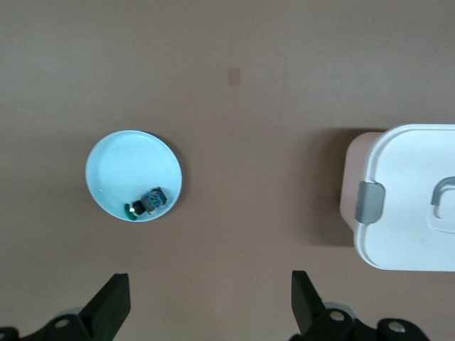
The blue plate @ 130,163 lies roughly 43.4 centimeters from the fingertips.
